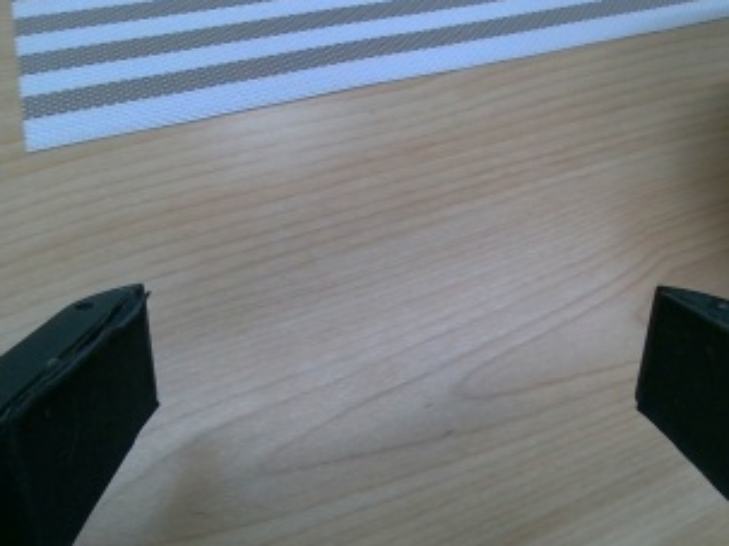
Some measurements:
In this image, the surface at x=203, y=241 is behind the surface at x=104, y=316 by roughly 0.070m.
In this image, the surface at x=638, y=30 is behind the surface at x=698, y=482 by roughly 0.102m.
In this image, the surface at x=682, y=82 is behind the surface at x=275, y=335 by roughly 0.077m.
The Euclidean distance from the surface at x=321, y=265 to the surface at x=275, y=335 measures 0.024m.
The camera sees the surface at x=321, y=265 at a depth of 0.146m.
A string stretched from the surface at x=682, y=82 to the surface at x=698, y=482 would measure 0.159m.
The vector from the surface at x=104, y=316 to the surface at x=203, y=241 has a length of 0.072m.
